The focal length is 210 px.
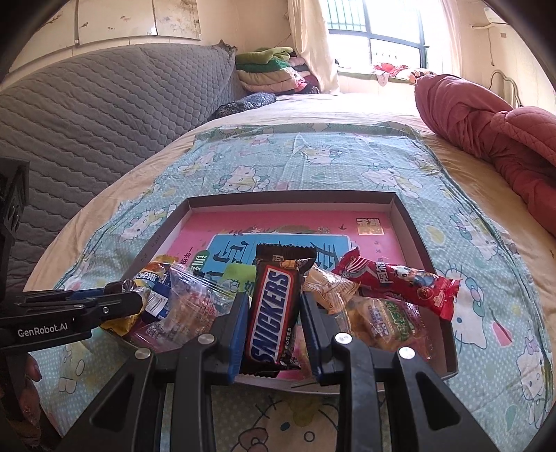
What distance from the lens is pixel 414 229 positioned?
0.616ft

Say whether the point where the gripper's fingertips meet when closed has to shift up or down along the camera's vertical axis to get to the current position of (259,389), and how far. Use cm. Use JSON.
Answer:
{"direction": "down", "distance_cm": 7.2}

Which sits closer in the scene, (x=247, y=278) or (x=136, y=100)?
(x=247, y=278)

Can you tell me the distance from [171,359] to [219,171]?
417 millimetres

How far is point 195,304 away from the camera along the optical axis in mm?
136

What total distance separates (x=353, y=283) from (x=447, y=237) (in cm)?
17.4

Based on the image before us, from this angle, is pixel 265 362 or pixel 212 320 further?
pixel 212 320

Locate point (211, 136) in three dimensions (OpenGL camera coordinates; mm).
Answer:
(-210, 349, -615)

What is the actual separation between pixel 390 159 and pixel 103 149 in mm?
823

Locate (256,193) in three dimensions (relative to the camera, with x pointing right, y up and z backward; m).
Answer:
(-0.026, 0.067, -0.282)

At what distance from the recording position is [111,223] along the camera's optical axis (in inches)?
12.86

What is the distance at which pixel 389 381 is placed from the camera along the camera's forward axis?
2.37 inches

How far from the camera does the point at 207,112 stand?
100.1 centimetres

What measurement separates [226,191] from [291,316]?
30.1 centimetres

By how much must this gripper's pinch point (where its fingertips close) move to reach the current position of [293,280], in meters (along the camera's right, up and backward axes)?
(0.009, 0.016, 0.009)

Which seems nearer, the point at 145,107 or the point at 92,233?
the point at 92,233

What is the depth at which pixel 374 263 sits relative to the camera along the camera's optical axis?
0.165 meters

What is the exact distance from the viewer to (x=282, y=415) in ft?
0.375

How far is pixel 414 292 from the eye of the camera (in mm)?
128

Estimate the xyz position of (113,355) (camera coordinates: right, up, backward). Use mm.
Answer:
(-163, -114, -146)

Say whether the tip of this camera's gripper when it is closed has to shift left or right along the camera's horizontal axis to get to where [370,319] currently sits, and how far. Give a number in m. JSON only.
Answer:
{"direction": "right", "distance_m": 0.060}

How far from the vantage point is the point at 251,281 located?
165mm

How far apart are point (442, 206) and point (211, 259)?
34.7 cm

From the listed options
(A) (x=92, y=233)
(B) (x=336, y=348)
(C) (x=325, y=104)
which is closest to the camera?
(B) (x=336, y=348)

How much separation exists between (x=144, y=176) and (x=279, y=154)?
1.212 feet

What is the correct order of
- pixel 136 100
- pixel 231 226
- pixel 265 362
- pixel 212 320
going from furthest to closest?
1. pixel 136 100
2. pixel 231 226
3. pixel 212 320
4. pixel 265 362

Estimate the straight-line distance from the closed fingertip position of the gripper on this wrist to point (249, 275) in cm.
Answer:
4.7
